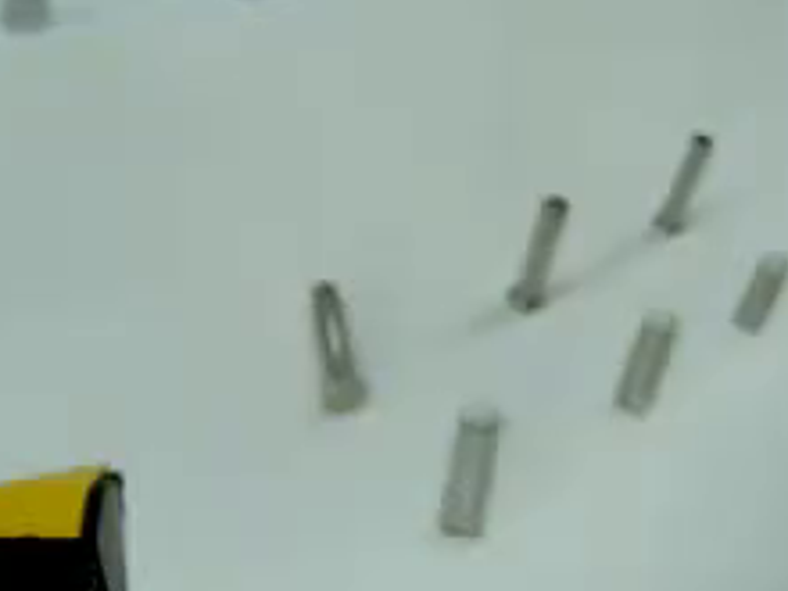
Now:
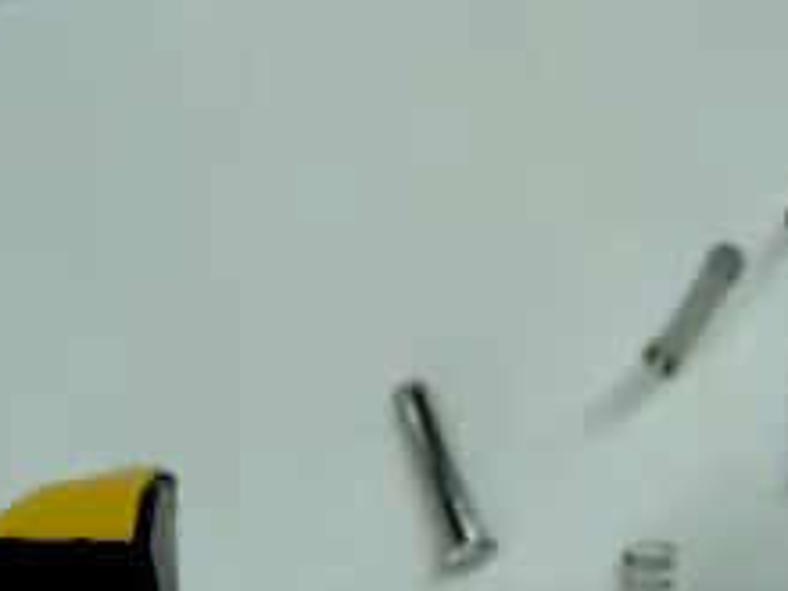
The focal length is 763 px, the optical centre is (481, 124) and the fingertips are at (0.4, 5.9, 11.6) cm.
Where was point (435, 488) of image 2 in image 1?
[329, 354]
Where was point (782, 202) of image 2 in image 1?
[652, 205]
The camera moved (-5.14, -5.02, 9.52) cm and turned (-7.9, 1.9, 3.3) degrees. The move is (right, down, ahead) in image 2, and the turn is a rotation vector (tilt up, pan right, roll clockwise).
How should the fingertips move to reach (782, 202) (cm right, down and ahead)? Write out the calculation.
Match in image 1: (652, 205)
Lens distortion: too large to triangulate
Depth ≈ 32.0 cm
Right of the camera ≈ 13.4 cm
Down from the camera ≈ 3.5 cm
From the fingertips = (right, down, depth) − fingertips = (13.4, 3.5, 32.0) − (0.4, 5.9, 11.6) = (13.0, -2.4, 20.4) cm
Between the fingers? no
